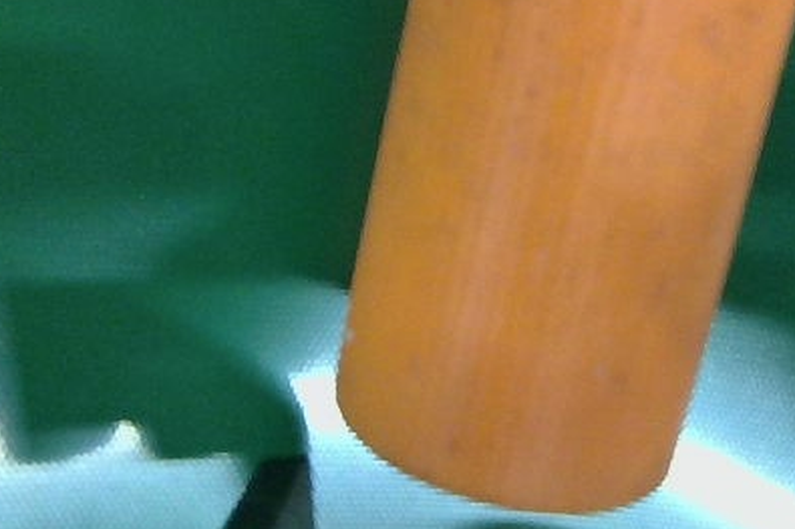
Prompt: please estimate depth for the plain orange cylinder
I need it in inches.
Response: 4.1 inches

Prompt: Do the fingers need to come up or go down in the wrist cam's view to aim at the plain orange cylinder?
Response: up

